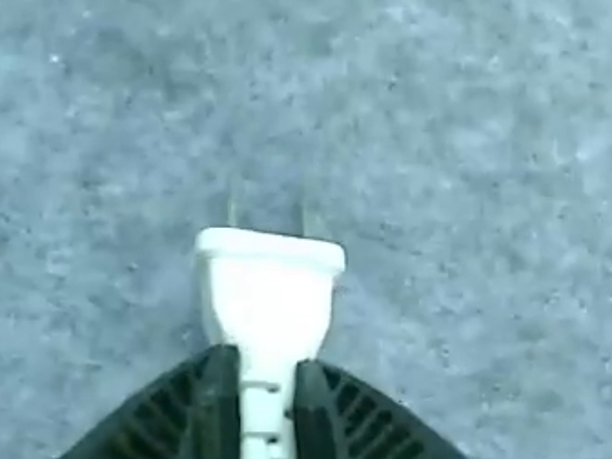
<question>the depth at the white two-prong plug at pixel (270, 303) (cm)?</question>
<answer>13.0 cm from the camera.</answer>
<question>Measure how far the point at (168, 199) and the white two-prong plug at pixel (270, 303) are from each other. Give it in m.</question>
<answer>About 0.028 m.</answer>
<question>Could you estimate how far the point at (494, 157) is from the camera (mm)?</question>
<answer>Around 149 mm.</answer>
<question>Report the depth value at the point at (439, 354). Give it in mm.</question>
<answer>It's roughly 150 mm from the lens.</answer>
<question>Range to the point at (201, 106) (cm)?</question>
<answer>I'd say 14.3 cm.</answer>
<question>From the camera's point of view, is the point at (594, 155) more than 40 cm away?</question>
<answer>no</answer>
